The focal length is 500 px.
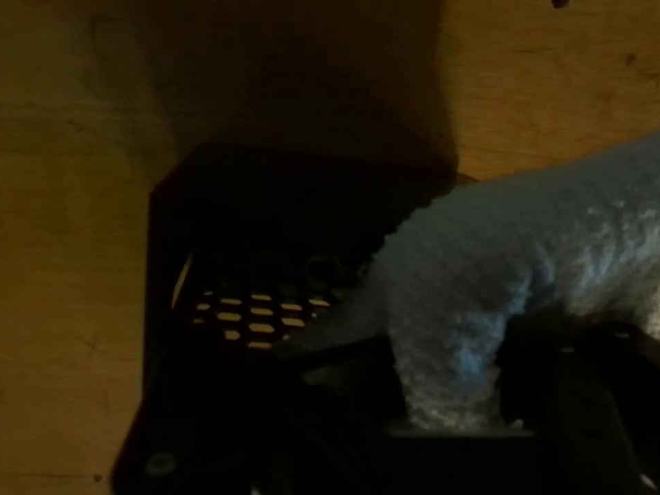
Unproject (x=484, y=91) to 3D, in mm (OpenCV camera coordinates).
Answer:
(77, -78, 256)

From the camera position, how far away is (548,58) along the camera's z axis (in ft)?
0.83

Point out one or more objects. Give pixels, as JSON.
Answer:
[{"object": "basket", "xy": [306, 181]}]

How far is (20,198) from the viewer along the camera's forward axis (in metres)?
0.25

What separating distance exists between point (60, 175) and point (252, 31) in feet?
0.39

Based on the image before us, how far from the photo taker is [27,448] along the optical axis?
0.970 feet

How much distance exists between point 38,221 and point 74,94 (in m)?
0.07

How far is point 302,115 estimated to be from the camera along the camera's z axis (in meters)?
0.25

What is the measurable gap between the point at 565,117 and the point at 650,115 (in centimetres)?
4.5

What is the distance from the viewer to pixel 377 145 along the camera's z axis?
0.850 ft

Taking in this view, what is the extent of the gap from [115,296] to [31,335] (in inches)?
2.07

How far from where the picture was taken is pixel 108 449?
0.990ft

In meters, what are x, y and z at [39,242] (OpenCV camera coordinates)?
(-0.152, -0.003, 0.258)

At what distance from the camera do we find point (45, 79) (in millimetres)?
234

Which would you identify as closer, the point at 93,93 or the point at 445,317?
the point at 445,317

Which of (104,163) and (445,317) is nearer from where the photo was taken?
(445,317)

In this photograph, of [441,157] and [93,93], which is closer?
[93,93]

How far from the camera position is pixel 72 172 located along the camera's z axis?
248 mm
